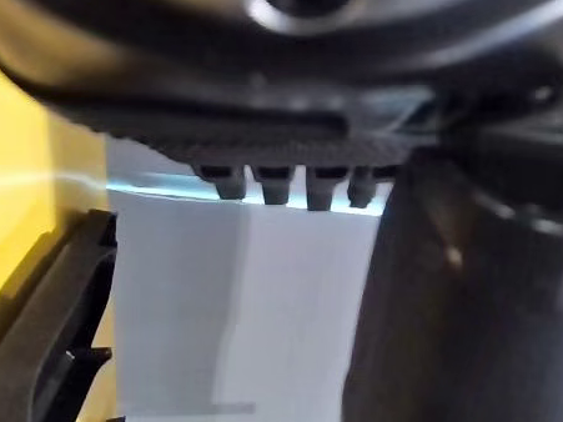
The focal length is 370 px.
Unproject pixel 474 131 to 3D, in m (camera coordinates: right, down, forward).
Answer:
(0.026, -0.011, 0.051)

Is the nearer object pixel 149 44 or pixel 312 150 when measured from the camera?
pixel 149 44

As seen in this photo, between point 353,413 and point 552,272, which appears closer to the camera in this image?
point 552,272

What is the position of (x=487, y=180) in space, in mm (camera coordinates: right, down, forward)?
(25, -4, 46)

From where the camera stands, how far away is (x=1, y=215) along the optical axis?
275mm

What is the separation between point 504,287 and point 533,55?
2.7 cm

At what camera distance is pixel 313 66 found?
4.7 centimetres

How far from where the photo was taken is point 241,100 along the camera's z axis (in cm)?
5.0

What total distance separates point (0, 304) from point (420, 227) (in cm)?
32.3

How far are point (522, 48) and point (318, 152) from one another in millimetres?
35

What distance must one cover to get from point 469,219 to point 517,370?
0.019 meters

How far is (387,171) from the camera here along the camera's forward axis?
0.106m

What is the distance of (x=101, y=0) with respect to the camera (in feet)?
0.146

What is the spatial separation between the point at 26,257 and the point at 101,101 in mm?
328

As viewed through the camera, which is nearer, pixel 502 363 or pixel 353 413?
pixel 502 363

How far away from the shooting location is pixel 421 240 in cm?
4.9

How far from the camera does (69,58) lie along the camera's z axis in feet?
0.158

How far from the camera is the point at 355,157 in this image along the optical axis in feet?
0.235

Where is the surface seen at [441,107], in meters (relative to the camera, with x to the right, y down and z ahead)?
(0.021, -0.013, 0.050)

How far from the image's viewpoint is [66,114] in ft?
0.191
